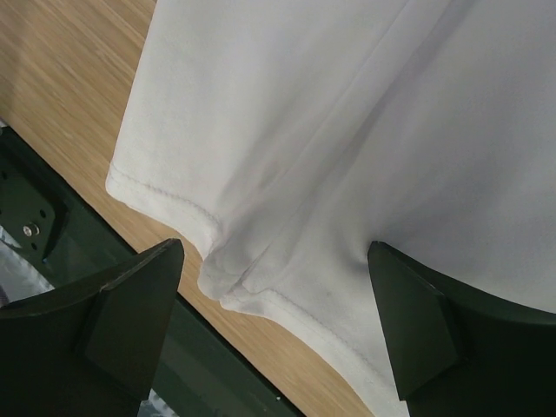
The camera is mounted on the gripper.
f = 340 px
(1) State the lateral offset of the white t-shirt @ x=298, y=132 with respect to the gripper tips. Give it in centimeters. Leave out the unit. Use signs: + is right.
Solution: +1.1
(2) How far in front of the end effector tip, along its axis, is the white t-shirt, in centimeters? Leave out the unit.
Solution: 3.5
